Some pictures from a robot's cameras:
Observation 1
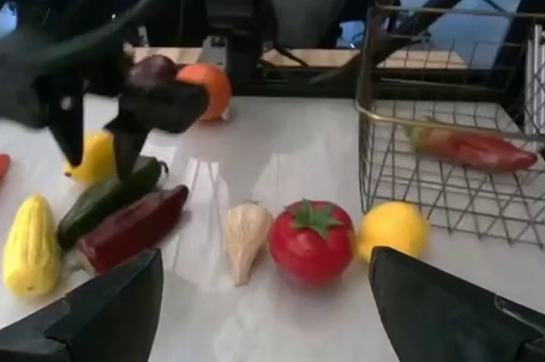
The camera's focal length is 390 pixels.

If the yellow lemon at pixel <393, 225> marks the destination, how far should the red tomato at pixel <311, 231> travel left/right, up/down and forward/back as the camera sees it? right 7.1 centimeters, up 0.3 centimeters and forward 2.2 centimeters
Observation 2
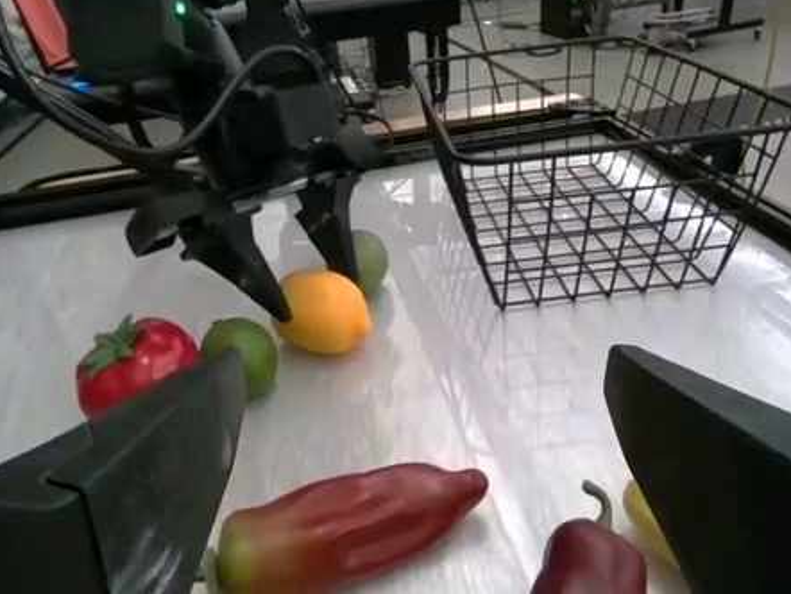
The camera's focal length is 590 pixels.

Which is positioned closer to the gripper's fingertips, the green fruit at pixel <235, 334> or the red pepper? the red pepper
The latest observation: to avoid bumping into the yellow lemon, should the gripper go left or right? right
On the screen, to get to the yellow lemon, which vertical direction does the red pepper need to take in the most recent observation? up
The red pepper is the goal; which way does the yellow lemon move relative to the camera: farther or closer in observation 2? closer
